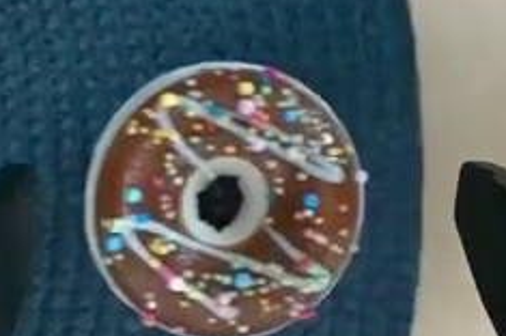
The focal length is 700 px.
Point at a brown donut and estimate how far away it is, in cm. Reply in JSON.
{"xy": [227, 173], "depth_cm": 11.9}
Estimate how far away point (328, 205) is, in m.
0.118
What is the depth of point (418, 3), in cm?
14.0
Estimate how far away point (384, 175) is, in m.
0.135
